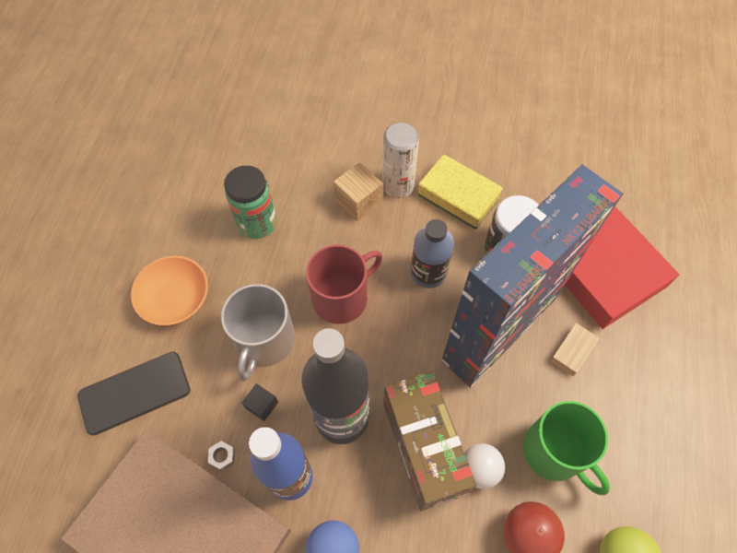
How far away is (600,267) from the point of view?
36.56 inches

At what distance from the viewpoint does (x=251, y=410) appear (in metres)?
0.853

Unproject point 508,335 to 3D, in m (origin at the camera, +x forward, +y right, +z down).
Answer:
(0.791, 0.176, 0.074)

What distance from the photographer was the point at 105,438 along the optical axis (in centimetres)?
86.7

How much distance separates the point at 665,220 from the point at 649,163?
0.113 metres

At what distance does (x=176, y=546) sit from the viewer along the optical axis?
776 mm

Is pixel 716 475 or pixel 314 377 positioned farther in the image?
pixel 716 475

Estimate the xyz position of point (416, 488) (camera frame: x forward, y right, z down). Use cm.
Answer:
(78.2, 6.0, 26.5)

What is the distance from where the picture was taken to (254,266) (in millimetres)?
983

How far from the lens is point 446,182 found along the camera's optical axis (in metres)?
1.011

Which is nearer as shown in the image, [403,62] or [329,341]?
[329,341]

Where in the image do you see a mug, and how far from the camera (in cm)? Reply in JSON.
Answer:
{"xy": [258, 323], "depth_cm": 93.6}

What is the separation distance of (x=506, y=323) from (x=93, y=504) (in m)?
0.566

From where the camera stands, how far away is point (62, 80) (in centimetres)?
115.5

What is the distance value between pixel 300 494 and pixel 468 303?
341mm

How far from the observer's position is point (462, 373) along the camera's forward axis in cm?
87.7

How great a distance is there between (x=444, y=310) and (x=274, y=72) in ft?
1.837

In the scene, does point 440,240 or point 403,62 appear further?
point 403,62
